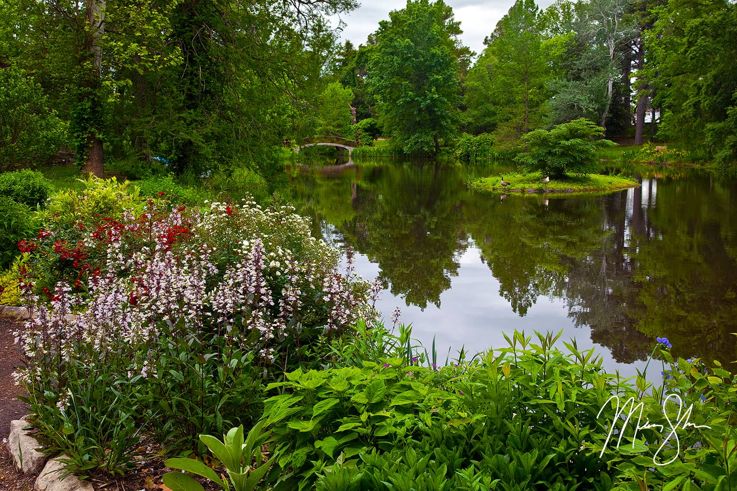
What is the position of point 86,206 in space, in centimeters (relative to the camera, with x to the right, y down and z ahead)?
(-392, -54, 711)

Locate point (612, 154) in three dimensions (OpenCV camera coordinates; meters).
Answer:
(18.95, -7.06, 39.69)

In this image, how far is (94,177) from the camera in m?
10.3

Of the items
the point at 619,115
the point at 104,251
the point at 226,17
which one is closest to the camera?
the point at 104,251

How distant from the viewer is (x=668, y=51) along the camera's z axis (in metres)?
31.1

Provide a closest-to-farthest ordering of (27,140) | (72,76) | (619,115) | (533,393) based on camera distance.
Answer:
(533,393)
(27,140)
(72,76)
(619,115)

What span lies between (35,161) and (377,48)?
45.3 meters

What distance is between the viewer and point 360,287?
4.94 m

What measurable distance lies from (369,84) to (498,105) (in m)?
12.6

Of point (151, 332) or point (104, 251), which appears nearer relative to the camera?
point (151, 332)

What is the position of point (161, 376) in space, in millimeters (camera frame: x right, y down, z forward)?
(-1188, 752, 2938)

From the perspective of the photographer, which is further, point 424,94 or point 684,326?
point 424,94

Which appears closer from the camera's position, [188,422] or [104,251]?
[188,422]

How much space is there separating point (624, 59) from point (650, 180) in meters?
24.3

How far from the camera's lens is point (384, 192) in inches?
863

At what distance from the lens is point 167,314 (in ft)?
11.1

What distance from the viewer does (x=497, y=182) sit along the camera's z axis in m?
23.8

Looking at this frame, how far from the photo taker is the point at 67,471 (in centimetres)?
272

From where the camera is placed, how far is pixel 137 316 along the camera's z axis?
3402 millimetres

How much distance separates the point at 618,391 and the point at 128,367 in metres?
2.71

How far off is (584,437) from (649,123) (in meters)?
53.7

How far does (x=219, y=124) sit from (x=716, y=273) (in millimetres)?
12988

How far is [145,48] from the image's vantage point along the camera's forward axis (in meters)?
12.6
